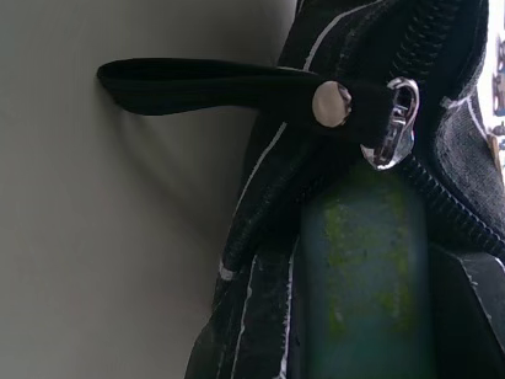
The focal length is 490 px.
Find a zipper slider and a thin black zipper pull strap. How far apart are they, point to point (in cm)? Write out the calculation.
Zipper slider: pixel (398, 142), depth ≈ 7.8 cm
Thin black zipper pull strap: pixel (148, 86), depth ≈ 8.9 cm
Offset in the image plane ≈ 4.6 cm
Depth offset = 8.9 − 7.8 = 1.1 cm
Total distance = √(offset in the image plane² + depth offset²) = √(4.6² + 1.1²) = 4.7 cm
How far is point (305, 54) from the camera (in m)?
0.089
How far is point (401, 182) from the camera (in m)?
0.081
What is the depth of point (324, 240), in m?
0.081
